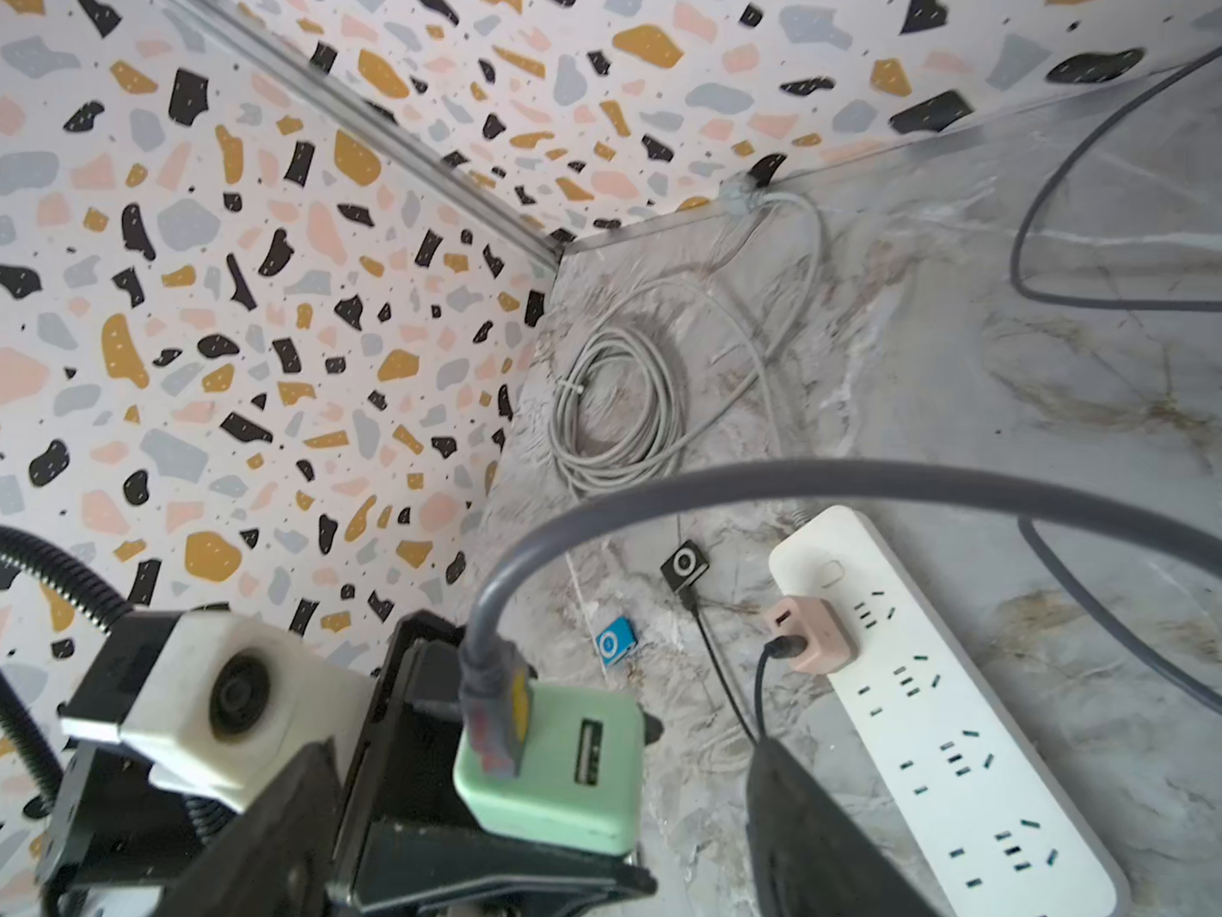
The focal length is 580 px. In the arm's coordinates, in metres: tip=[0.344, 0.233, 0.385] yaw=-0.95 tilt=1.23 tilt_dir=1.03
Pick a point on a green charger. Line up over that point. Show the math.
Green charger: at (572, 802)
Where the gripper would land: (1058, 832)
Offset right in the picture ≈ -0.013 m
Offset up in the picture ≈ -0.003 m
Picture right, in the arm's axes = (cos(yaw), sin(yaw)) = (cos(-0.95), sin(-0.95)) = (0.582, -0.813)
Picture up, in the arm's axes = (-sin(yaw), cos(yaw)) = (0.813, 0.582)
Move = offset right × picture right + offset up × picture up = -0.013 × (0.582, -0.813) + (-0.003) × (0.813, 0.582) = (-0.010, 0.009) m
Goal = tip + move = (0.344, 0.233) + (-0.010, 0.009) = (0.334, 0.242) m
Distance to move = √((-0.010)² + 0.009²) = 0.013 m
Lined up before the move (within 0.02 m)? 0.013 < 0.02, so yes
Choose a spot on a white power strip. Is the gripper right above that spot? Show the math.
White power strip: at (1025, 870)
Where the gripper would land: (1058, 832)
Offset right in the picture ≈ -0.019 m
Offset up in the picture ≈ -0.015 m
Picture right, in the arm's axes = (cos(yaw), sin(yaw)) = (cos(-0.95), sin(-0.95)) = (0.582, -0.813)
Picture up, in the arm's axes = (-sin(yaw), cos(yaw)) = (0.813, 0.582)
Move = offset right × picture right + offset up × picture up = -0.019 × (0.582, -0.813) + (-0.015) × (0.813, 0.582) = (-0.023, 0.007) m
Goal = tip + move = (0.344, 0.233) + (-0.023, 0.007) = (0.321, 0.240) m
Distance to move = √((-0.023)² + 0.007²) = 0.024 m
Lined up (within 0.02 m)? 0.024 ≥ 0.02, so no
